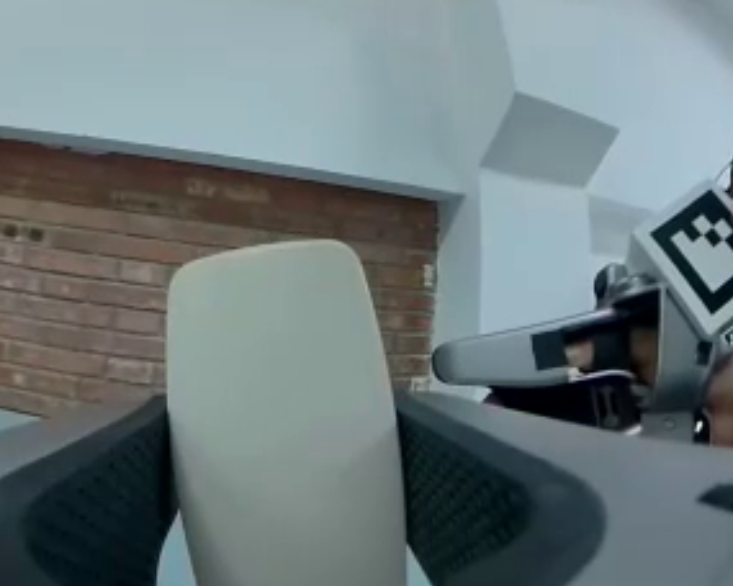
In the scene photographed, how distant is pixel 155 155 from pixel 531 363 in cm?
86.1

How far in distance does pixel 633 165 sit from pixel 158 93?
157.9 centimetres

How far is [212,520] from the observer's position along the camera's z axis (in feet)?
0.269

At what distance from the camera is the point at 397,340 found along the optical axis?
1.096 metres

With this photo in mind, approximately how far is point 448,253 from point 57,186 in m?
1.045

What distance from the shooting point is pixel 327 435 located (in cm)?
8.7

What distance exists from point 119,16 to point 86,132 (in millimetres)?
322

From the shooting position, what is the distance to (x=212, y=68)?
74.8cm

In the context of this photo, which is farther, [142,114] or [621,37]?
[621,37]

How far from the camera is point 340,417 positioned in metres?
0.089

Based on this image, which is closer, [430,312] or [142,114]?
[142,114]

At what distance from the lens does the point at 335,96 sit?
87.5 cm

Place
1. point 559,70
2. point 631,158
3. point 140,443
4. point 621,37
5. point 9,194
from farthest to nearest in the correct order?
point 631,158 > point 621,37 > point 559,70 > point 9,194 > point 140,443

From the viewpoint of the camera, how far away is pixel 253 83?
31.10 inches

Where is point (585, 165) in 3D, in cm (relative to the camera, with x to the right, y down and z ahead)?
(64.9, -33.9, 106.5)

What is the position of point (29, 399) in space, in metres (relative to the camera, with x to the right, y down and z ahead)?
(-0.769, 0.300, 0.716)

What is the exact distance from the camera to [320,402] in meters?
0.088

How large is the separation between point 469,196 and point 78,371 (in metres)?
1.067

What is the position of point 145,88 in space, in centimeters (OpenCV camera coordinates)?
(-48.3, -44.8, 68.7)

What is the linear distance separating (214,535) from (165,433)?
0.088 ft

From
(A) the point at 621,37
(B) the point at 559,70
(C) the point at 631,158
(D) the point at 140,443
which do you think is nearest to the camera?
(D) the point at 140,443

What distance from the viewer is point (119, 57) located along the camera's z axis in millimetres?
656
